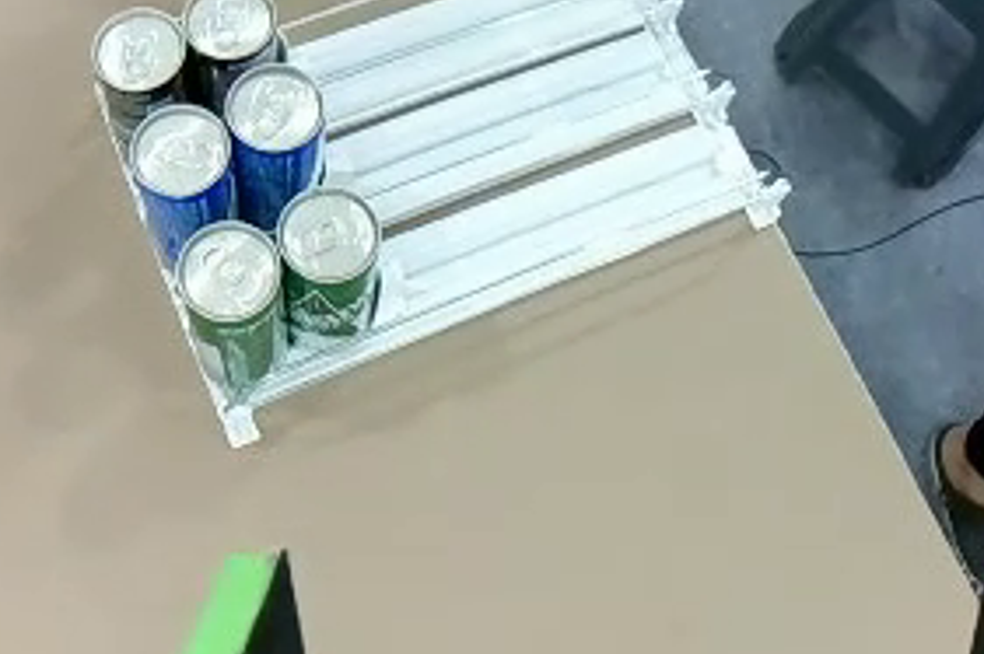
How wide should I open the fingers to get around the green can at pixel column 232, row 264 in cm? 4.7cm.
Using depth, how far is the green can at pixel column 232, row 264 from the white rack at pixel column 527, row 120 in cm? 26.7cm.
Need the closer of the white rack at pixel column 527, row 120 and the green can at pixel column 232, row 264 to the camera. The green can.
